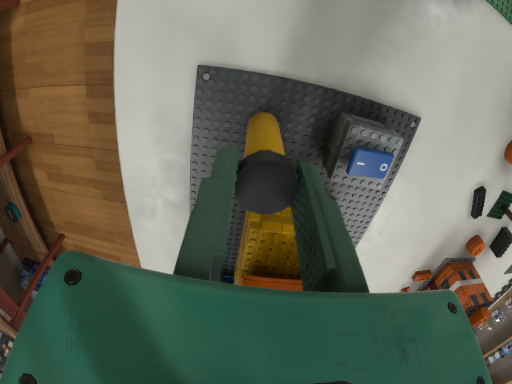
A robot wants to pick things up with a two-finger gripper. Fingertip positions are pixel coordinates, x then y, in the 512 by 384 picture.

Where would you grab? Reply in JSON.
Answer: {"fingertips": [[345, 189], [370, 100]]}

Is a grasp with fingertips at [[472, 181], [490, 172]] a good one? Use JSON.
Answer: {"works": false, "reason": "misses"}

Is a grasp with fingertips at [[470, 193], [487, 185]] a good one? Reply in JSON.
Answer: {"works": true}

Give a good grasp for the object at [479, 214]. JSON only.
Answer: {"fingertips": [[466, 207], [486, 197]]}

